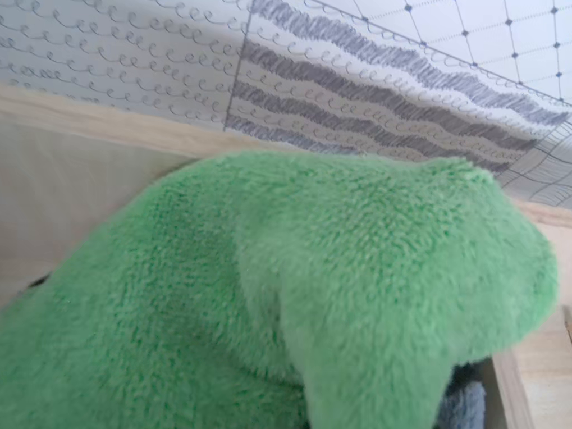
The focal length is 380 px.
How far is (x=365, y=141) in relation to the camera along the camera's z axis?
1.632 ft

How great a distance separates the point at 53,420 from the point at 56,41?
420mm

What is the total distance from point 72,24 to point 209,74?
12.6cm

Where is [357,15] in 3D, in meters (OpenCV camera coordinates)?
(0.070, -0.183, 0.349)

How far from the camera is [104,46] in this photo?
1.382 ft

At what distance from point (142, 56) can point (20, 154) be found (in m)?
0.34

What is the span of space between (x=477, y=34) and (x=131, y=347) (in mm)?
394

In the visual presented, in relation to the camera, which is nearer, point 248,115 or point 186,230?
point 186,230

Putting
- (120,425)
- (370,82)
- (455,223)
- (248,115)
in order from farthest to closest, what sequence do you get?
(248,115) > (370,82) > (120,425) > (455,223)

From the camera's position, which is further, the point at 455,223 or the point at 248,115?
the point at 248,115

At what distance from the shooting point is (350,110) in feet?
1.49

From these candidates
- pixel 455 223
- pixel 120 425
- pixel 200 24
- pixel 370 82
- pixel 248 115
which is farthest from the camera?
pixel 248 115

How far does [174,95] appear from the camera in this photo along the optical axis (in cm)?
46.6

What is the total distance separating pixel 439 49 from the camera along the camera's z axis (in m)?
0.36

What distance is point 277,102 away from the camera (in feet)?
1.49

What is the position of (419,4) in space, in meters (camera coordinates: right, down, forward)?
(0.127, -0.190, 0.329)

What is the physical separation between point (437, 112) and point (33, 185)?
417 millimetres

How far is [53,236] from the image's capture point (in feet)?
0.54

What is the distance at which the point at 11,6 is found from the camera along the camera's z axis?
15.56 inches

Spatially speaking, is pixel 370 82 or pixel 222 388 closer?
pixel 222 388

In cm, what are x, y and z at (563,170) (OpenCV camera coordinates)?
(43.5, -6.1, 51.2)

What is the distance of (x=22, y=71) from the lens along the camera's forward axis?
0.46 m

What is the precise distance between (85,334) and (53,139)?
5.0 centimetres
